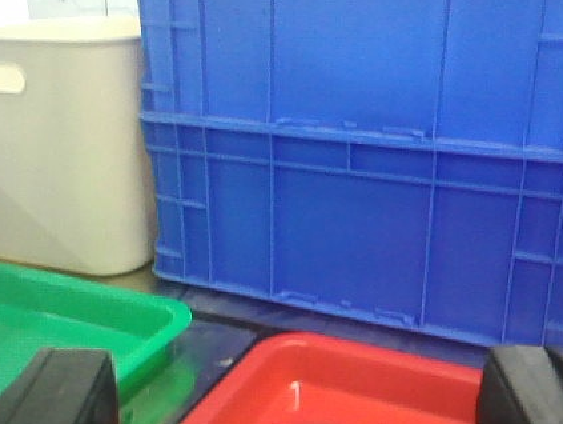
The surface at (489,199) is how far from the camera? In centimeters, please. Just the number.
49
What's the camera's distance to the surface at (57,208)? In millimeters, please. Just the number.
643
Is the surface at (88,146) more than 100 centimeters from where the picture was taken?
no
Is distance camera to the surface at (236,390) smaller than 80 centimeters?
yes
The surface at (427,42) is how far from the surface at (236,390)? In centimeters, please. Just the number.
28
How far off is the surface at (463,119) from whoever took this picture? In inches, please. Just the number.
19
